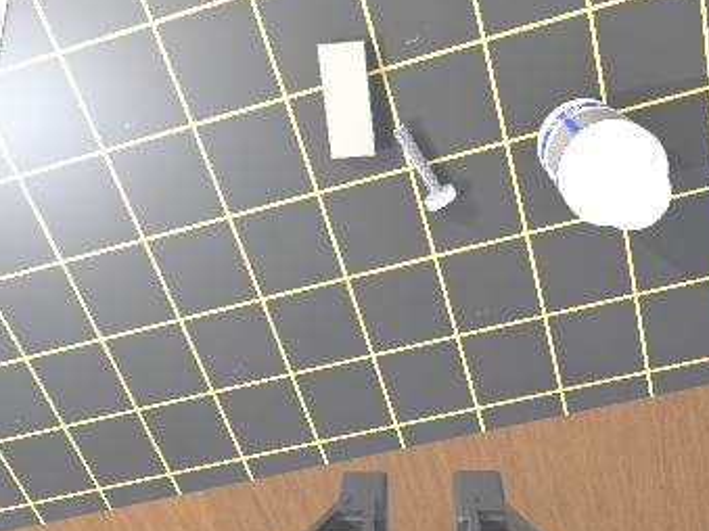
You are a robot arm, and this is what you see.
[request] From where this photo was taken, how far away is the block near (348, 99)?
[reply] 386mm or so.
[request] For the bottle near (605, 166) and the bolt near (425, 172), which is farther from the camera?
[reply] Probably the bolt.
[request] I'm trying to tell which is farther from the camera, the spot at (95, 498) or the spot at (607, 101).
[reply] The spot at (95, 498) is further.
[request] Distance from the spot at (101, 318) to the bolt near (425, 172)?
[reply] It comes to 241mm.
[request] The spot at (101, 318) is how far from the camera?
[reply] I'd estimate 470mm.
